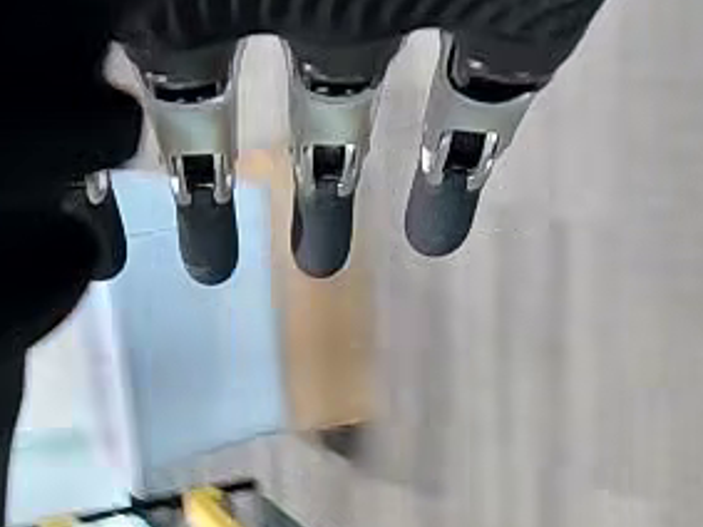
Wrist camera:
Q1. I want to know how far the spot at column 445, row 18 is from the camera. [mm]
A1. 87

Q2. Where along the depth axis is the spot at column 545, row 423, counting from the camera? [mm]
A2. 817

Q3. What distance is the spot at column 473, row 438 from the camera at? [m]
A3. 0.92

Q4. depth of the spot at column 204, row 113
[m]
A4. 0.14

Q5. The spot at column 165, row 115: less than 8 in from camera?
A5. yes

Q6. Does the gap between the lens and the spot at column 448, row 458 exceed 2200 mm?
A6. no

